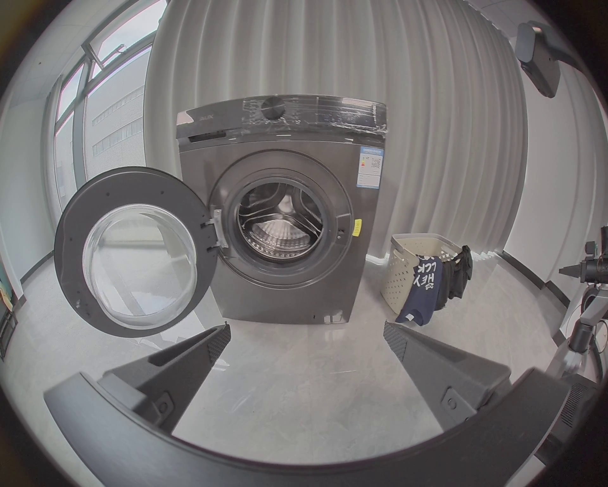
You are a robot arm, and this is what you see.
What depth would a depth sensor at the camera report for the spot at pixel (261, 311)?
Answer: 0.66 m.
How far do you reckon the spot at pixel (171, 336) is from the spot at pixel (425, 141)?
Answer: 1.79 m.
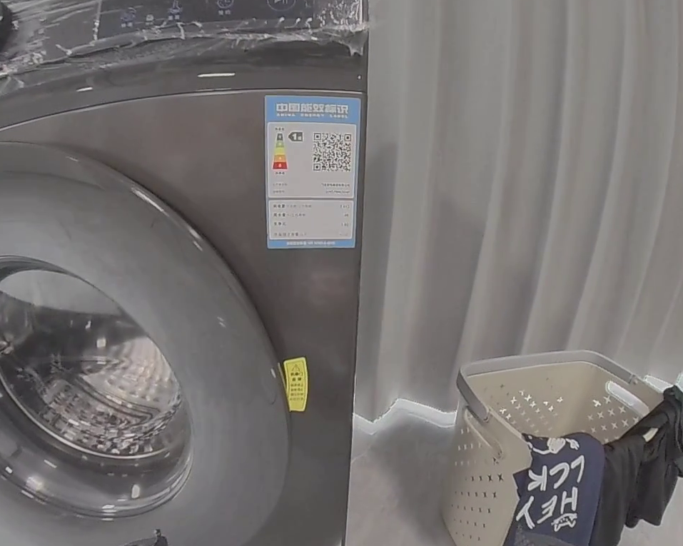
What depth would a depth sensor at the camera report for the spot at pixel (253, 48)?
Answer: 0.24 m.
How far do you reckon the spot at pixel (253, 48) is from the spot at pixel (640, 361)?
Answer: 1.52 m.
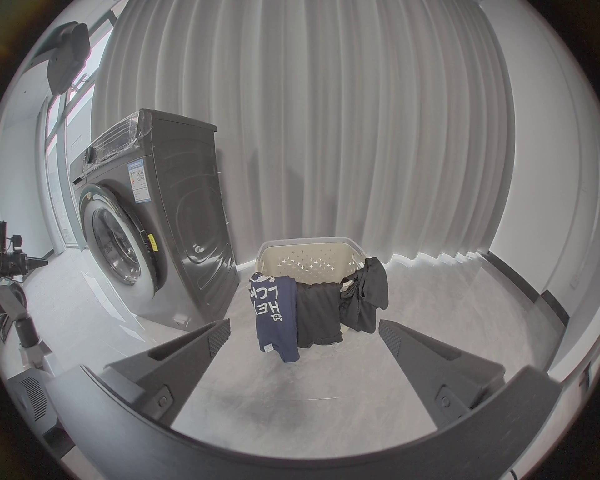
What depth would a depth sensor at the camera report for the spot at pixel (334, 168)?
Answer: 0.82 m.
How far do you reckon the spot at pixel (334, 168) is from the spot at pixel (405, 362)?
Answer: 0.88 m.
